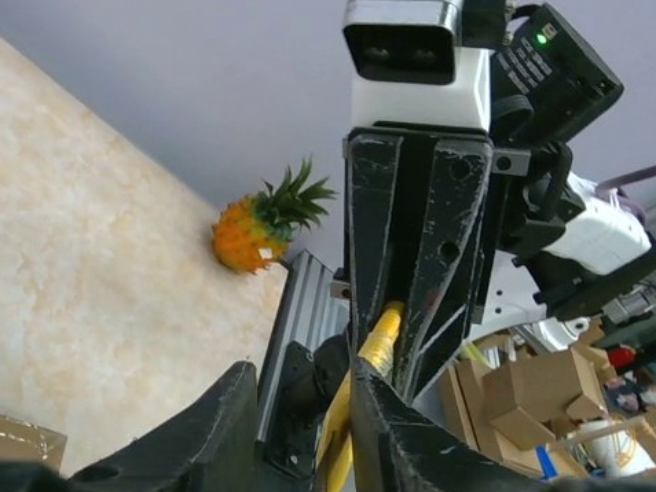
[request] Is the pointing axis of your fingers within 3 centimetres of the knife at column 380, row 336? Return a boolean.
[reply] False
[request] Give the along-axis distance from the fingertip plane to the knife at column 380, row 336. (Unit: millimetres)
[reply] Still 44 millimetres.
